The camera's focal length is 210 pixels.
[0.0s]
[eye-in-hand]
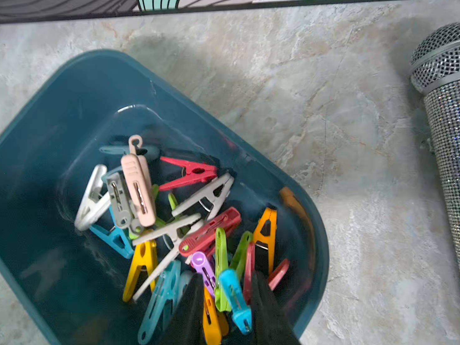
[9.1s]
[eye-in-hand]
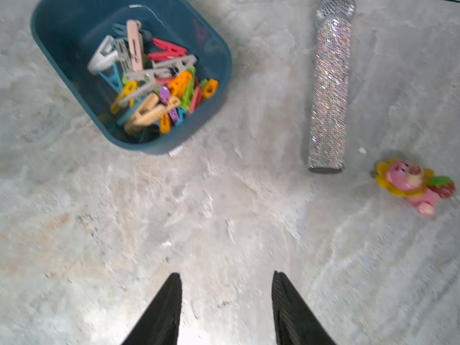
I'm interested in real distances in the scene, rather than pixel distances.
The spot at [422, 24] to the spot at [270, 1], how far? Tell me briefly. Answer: Around 9.1 inches, point to point.
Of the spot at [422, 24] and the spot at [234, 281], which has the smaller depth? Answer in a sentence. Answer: That's the spot at [234, 281].
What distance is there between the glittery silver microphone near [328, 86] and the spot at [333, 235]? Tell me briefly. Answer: 6.7 inches
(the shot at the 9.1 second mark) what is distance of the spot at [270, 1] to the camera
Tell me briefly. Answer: 12.8 inches from the camera.
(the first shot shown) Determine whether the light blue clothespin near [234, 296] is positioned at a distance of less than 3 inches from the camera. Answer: no
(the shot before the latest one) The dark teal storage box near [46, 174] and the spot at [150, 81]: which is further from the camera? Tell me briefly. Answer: The dark teal storage box near [46, 174].
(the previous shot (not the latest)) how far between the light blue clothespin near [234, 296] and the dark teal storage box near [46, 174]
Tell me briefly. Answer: 8.2 inches or so.
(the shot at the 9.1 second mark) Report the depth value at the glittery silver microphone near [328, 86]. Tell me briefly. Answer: Depth: 10.3 inches.
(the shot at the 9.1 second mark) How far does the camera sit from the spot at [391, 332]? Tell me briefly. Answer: Maybe 9.9 inches.
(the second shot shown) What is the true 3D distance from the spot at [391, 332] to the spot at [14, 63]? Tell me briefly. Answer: Approximately 23.5 inches.
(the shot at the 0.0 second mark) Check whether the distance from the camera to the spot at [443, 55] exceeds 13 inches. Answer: no
